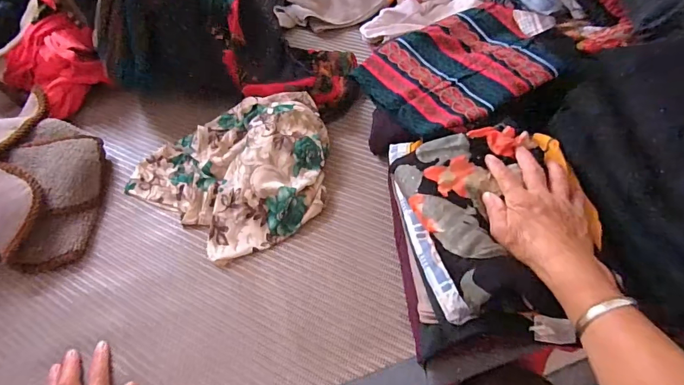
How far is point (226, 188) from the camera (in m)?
0.610
